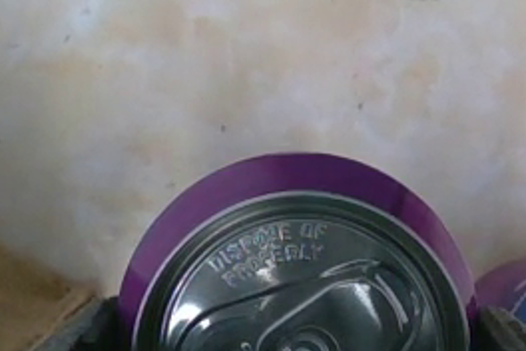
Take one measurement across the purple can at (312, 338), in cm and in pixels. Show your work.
Real size ≈ 5.4 cm
Opposite edges: (130, 338), (469, 338)
Apparent size = 469 − 130 = 339 px
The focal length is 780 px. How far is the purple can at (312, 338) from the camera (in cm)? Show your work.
Distance = focal length × real size / apparent size = 780 × 5.4 / 339 = 12.4 cm
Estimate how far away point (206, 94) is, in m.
0.294
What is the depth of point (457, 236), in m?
0.306
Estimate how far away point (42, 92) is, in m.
0.286
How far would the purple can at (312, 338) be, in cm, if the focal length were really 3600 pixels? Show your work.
Distance = focal length × real size / apparent size = 3600 × 5.4 / 339 = 57.3 cm
